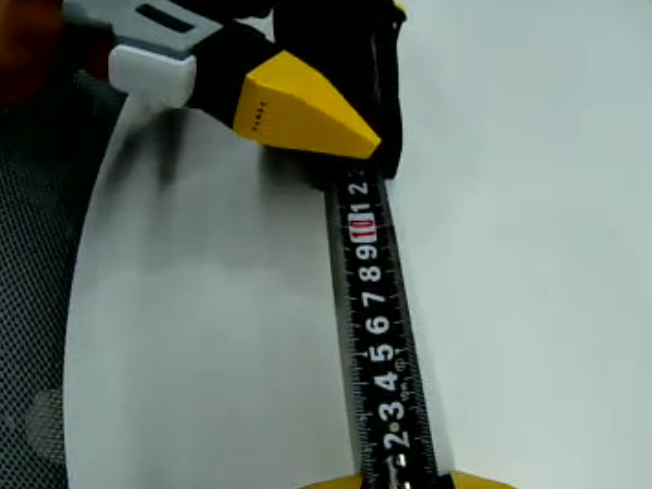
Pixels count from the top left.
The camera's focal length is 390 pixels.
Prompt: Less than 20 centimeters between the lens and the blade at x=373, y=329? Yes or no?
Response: yes

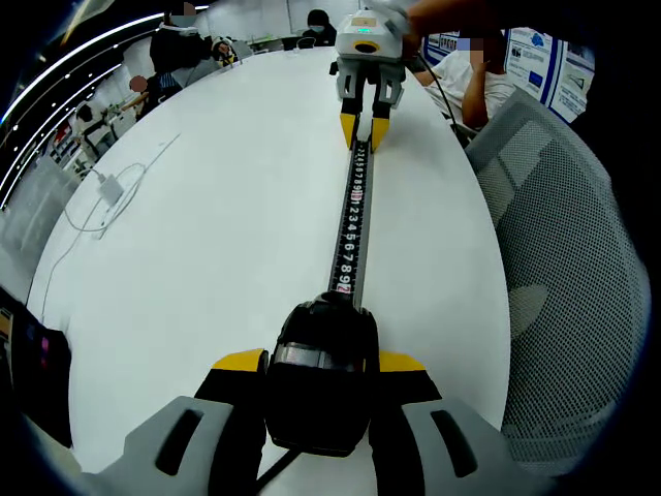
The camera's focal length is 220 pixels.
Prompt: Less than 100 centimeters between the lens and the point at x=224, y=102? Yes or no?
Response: yes

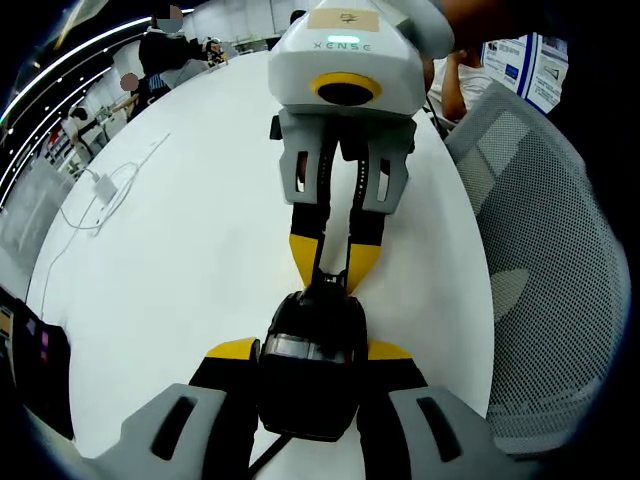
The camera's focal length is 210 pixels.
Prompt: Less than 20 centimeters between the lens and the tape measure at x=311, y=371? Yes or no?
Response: yes

